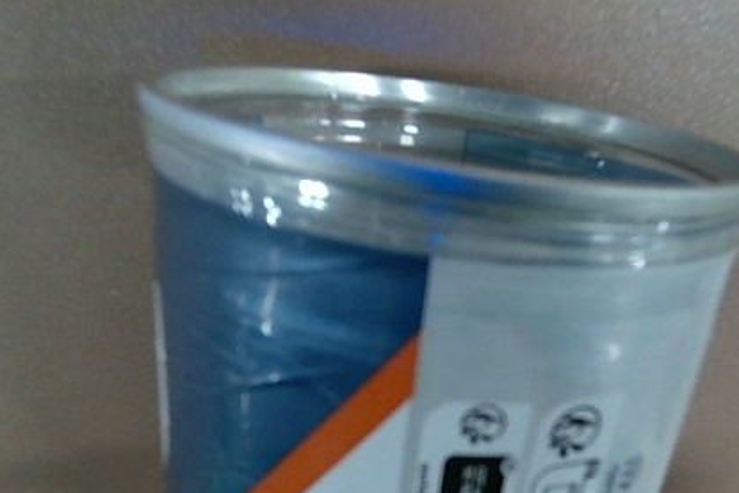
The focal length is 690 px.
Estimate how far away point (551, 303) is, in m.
0.086
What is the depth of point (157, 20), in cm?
10.9
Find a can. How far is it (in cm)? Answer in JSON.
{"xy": [438, 296], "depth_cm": 8.2}
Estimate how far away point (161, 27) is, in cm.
11.0
